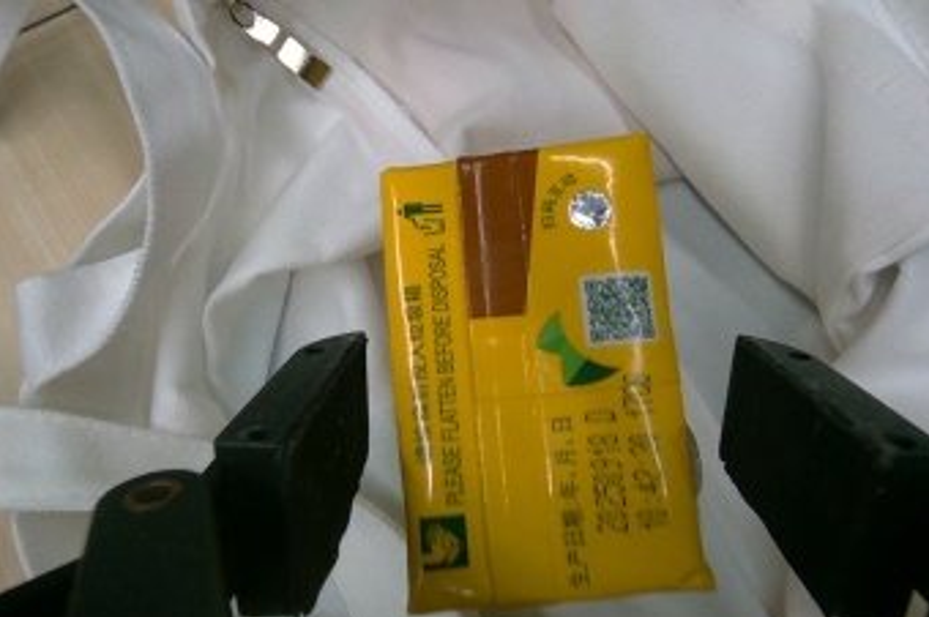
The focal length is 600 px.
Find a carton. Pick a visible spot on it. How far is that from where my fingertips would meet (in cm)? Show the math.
Where the fingertips would meet: pixel (535, 362), depth ≈ 11.2 cm
Carton: pixel (545, 369), depth ≈ 8.0 cm
Forward = object depth − fingertip depth = 8.0 − 11.2 = -3.2 cm
Right of the fingertips ≈ -0.1 cm
Down from the fingertips ≈ -0.1 cm
Straight-line distance = √(forward² + right² + down²) = √((-3.2)² + (-0.1)² + (-0.1)²) = 3.2 cm
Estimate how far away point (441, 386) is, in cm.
8.1
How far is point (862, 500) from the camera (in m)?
0.067
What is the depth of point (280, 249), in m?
0.156
